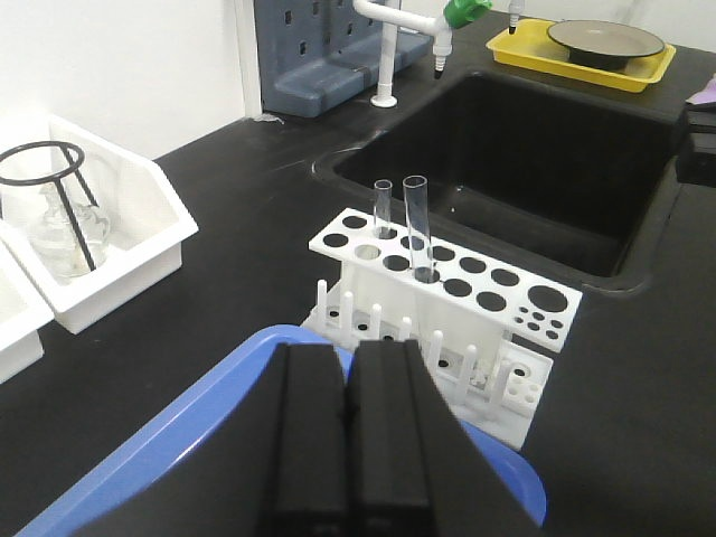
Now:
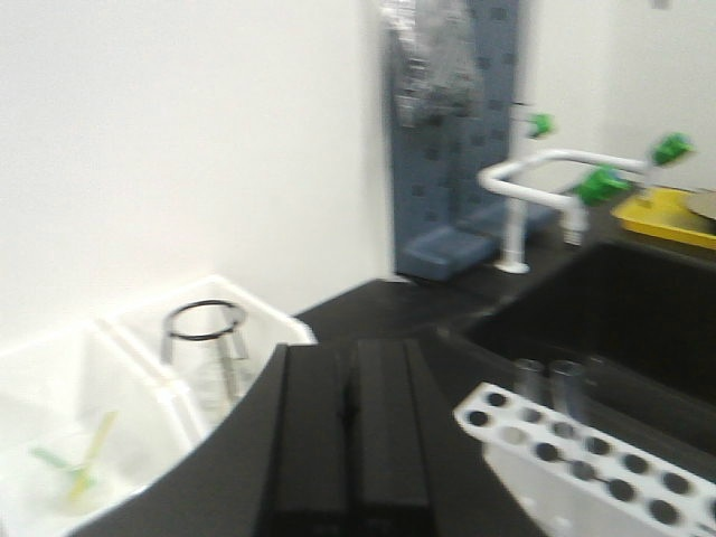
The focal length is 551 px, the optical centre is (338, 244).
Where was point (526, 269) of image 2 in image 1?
[395, 102]
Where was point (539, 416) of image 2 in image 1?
[391, 233]
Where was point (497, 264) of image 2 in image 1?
[370, 99]
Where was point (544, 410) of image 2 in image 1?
[396, 227]
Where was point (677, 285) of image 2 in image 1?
[534, 114]
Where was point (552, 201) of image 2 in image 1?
[420, 24]
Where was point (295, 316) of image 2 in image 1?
[152, 159]
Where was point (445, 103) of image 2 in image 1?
out of view
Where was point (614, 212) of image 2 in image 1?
[488, 44]
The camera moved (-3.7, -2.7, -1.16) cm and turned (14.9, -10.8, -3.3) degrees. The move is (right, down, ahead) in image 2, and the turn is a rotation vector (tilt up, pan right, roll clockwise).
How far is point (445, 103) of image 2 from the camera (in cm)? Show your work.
Same point in image 1: out of view, so can't triangulate
Depth ≈ 83.4 cm
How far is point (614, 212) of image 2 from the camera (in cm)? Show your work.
Same point in image 1: (488, 44)
Lens distortion: small
Without the rotation = (488, 44) rotated by (-14.9, 10.8, 3.3) degrees = (603, 199)
Disparity in y = 199 - 212 = -13 px
Pixels from centre = 199 - 244 = -45 px
Depth = (focal length * move down - pixels from centre * move ahead) / disparity = (551 * (-2.7) - (-45) * (-1.16)) / (-13) = (-1487.7 - 52.2) / (-13) = -1539.9 / (-13) = 118.5 cm
